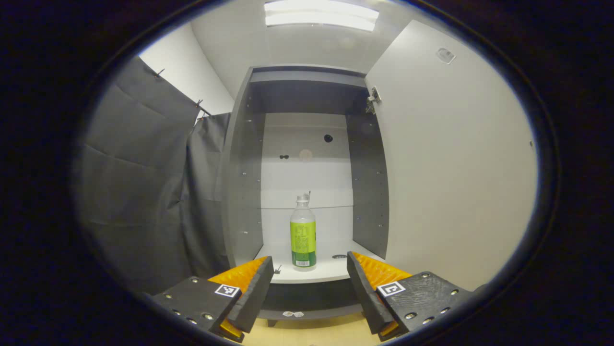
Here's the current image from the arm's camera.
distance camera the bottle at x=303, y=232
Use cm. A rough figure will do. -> 34 cm
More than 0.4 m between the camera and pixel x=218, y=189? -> yep
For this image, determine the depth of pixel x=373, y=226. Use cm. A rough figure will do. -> 41 cm
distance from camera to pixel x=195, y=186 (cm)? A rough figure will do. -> 89 cm
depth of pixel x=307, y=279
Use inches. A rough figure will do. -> 11 in
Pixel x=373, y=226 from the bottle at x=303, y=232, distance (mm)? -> 224 mm
